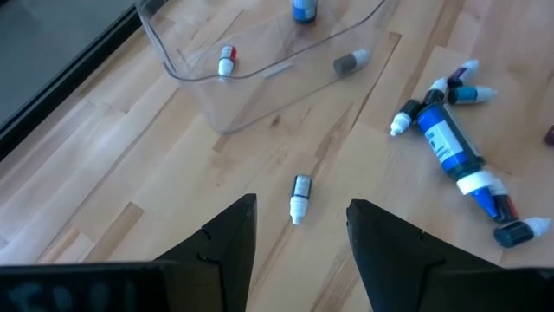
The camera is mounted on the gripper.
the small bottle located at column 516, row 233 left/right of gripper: right
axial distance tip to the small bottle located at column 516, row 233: 113 millimeters
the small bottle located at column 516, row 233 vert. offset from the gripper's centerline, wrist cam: down: 91 millimeters
